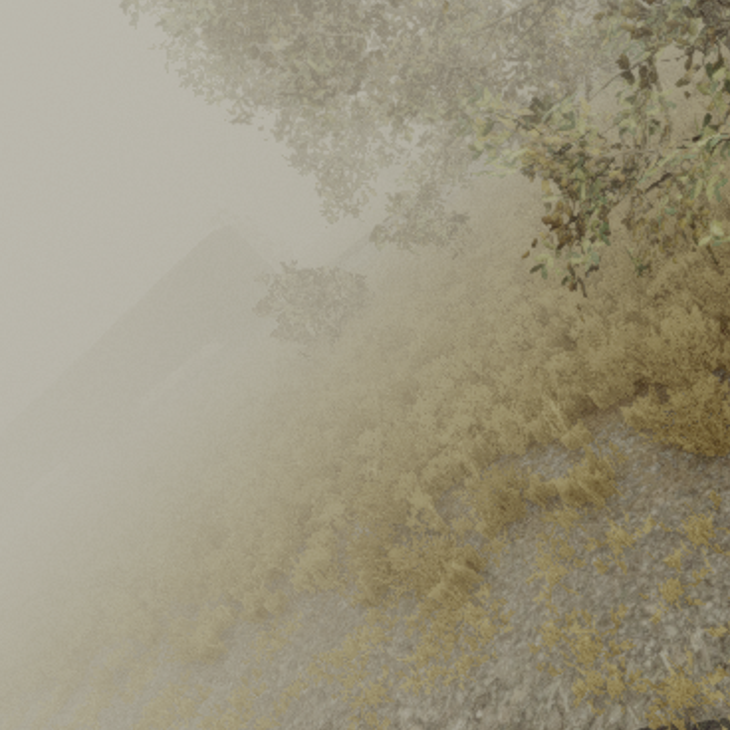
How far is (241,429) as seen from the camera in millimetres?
19409

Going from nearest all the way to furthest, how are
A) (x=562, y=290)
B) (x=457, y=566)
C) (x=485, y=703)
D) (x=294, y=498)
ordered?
(x=485, y=703)
(x=457, y=566)
(x=562, y=290)
(x=294, y=498)

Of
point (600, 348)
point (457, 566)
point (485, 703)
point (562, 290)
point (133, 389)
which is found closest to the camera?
point (485, 703)

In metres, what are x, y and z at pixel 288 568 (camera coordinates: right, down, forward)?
(-0.98, 2.80, 9.44)

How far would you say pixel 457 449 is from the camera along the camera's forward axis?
826cm

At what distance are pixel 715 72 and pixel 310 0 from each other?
20.4 feet

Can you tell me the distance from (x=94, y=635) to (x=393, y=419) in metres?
8.21

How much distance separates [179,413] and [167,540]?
56.3ft

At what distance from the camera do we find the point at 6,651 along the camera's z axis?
19.9 meters

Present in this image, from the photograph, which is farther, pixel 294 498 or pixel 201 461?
pixel 201 461

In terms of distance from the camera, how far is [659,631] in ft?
14.4

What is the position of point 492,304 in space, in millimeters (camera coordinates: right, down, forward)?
(2409, -1148, 11510)

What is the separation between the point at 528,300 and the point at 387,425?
323cm

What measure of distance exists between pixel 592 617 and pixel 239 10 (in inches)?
357

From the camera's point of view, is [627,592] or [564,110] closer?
[627,592]

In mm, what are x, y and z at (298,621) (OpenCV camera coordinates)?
(-764, 3225, 8632)

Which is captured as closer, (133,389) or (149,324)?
(149,324)

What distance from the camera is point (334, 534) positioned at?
9.90m

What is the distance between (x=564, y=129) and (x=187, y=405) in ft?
92.9

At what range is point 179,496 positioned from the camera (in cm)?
1819
